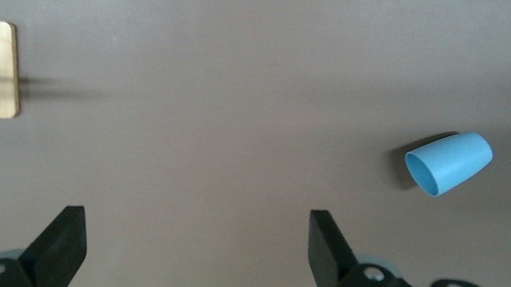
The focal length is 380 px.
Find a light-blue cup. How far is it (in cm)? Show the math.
Pixel: (439, 166)
Edges: (414, 178), (487, 142)
Apparent span = sqrt((487 - 414)^2 + (178 - 142)^2) = 81 px
True span ≈ 12.7 cm
Distance = focal length * true span / apparent span = 380 * 12.7 / 81 = 59.6 cm
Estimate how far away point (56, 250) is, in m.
0.124
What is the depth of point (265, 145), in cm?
64.1
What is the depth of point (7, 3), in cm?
61.9
